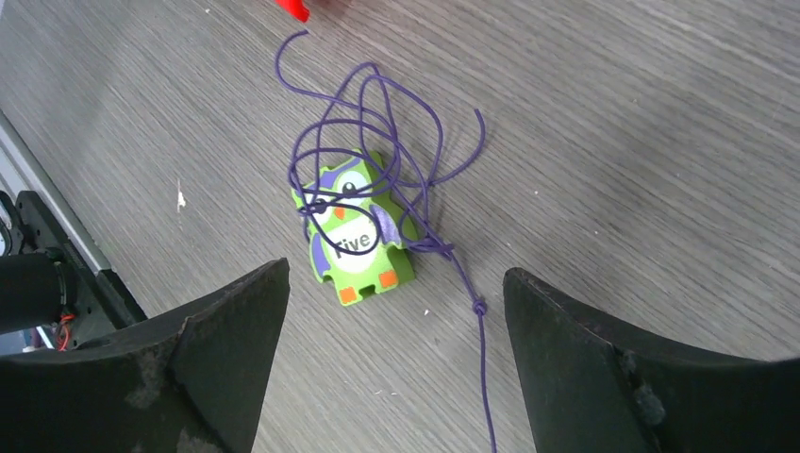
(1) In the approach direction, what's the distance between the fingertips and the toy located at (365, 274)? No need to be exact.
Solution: roughly 26 mm
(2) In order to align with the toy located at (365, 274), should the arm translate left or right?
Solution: left
